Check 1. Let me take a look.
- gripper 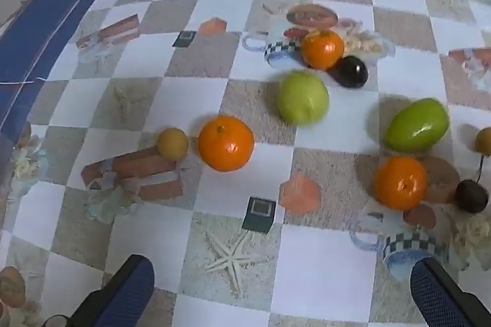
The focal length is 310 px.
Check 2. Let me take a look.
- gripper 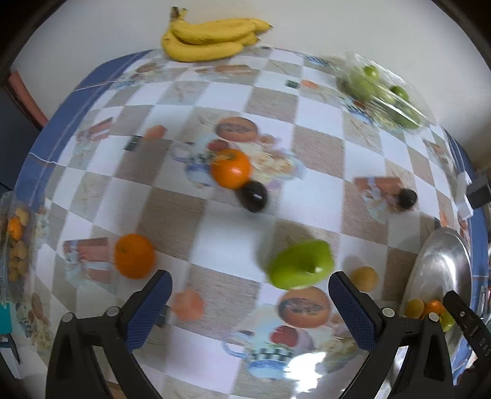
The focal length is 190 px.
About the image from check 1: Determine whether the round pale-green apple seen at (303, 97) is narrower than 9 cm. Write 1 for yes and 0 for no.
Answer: 1
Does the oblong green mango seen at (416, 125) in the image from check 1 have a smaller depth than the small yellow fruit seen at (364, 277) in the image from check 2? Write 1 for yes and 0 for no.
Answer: 0
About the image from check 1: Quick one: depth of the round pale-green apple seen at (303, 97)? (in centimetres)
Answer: 21.6 cm
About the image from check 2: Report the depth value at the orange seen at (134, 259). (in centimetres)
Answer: 12.8 cm
